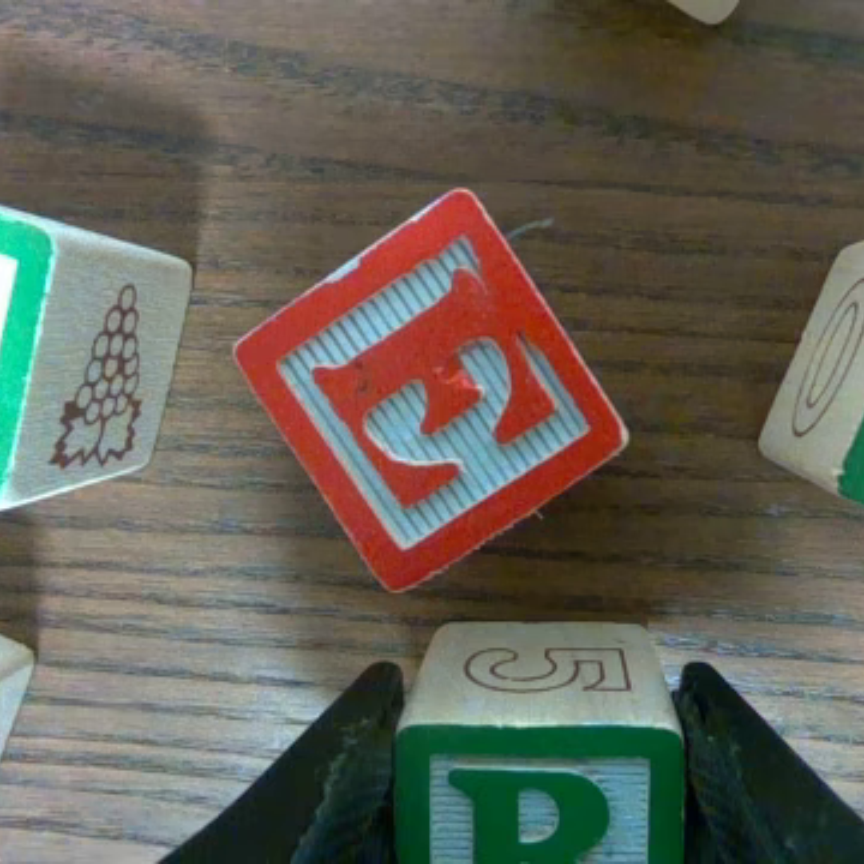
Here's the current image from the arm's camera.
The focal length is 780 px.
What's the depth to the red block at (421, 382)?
The camera is 7.5 cm from the red block at (421, 382).

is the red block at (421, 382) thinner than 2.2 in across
Yes

